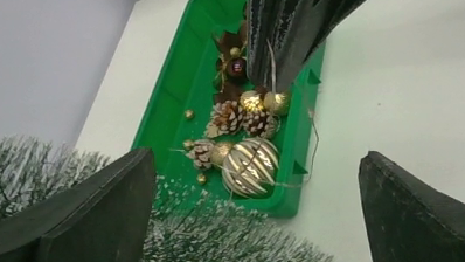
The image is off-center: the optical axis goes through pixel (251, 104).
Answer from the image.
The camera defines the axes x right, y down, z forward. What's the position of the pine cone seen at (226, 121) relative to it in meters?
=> (-0.032, 0.021, 0.585)
